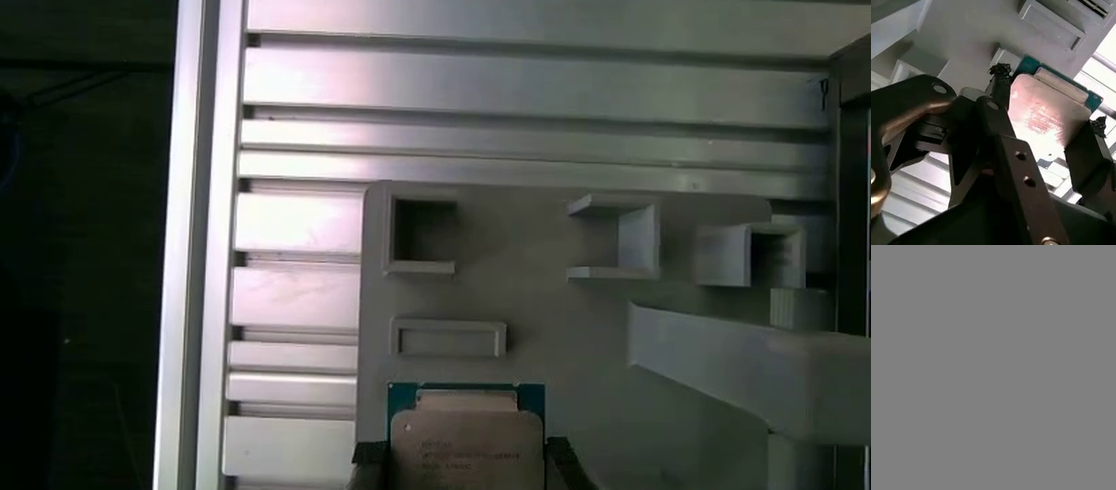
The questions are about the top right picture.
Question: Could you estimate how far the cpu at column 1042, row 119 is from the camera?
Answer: It's 5.6 in away.

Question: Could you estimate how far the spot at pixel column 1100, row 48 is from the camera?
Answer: It's 10.3 in away.

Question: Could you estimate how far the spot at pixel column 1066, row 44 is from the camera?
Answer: It's 9.7 in away.

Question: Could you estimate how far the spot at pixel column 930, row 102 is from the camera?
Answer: It's 3.9 in away.

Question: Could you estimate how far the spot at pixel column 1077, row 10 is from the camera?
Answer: It's 9.5 in away.

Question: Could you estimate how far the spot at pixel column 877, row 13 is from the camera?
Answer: It's 7.1 in away.

